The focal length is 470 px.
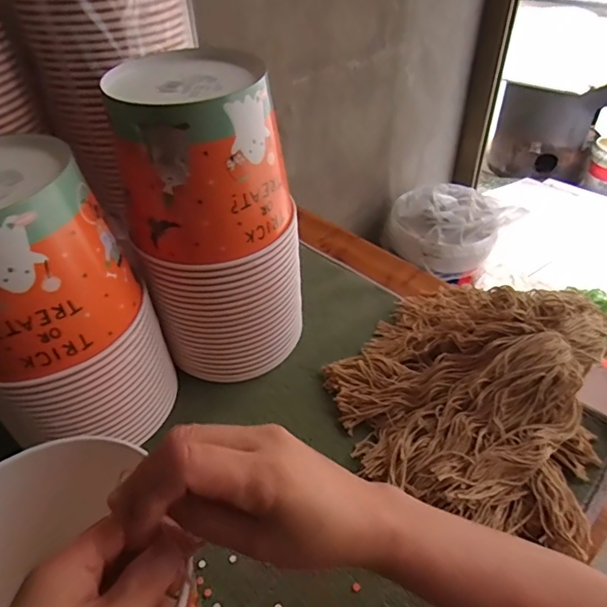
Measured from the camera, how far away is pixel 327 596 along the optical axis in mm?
355

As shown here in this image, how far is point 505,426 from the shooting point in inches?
15.88

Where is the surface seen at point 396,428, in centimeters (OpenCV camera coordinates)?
(8.6, 11.6, 44.0)

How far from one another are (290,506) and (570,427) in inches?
11.94

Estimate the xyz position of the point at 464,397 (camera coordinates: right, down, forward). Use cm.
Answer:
(14.2, 8.3, 41.9)

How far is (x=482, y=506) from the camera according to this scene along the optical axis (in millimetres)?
381

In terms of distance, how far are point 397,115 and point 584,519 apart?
116.1 cm

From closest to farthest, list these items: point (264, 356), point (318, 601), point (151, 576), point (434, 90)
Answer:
point (151, 576)
point (318, 601)
point (264, 356)
point (434, 90)

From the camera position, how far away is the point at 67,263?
33.5cm

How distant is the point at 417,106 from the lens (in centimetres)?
134.4

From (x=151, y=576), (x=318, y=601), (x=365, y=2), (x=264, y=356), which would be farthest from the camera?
(x=365, y=2)

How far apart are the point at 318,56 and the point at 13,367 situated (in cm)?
93.7

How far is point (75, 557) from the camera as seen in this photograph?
0.21 m

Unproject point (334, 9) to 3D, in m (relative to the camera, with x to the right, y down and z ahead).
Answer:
(0.066, -0.625, 1.009)

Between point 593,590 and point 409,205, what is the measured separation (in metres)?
1.12

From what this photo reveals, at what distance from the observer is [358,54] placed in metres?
1.12

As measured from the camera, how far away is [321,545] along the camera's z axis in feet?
0.77

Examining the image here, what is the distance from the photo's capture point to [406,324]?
542 mm

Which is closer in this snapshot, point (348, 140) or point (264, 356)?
point (264, 356)

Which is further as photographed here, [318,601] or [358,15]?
[358,15]

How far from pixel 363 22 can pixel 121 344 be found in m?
1.00

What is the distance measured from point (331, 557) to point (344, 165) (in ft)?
3.79

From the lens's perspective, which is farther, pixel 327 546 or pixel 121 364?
pixel 121 364
